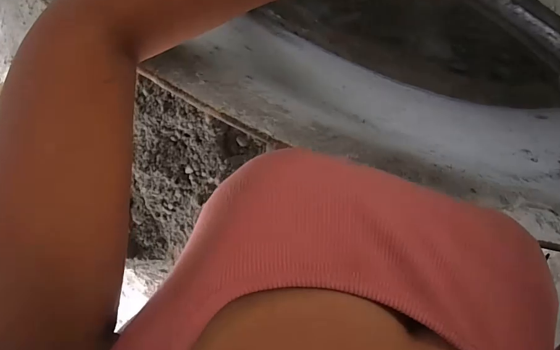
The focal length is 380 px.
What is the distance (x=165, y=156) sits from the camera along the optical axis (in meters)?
1.342

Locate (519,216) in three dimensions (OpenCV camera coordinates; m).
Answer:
(0.201, 0.027, 0.268)

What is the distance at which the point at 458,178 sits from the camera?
304 mm

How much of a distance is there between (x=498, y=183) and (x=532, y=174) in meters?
0.080

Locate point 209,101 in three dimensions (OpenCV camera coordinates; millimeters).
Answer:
(-53, -57, 286)

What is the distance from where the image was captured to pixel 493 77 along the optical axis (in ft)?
2.043

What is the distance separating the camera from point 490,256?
18.0cm

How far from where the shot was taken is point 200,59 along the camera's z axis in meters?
0.331

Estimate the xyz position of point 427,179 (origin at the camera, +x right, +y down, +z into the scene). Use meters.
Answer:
(0.119, 0.001, 0.289)

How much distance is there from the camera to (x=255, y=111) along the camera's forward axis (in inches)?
11.75

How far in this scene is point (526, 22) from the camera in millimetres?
189

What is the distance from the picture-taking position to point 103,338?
13.9 cm

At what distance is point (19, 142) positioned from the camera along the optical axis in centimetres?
14.8
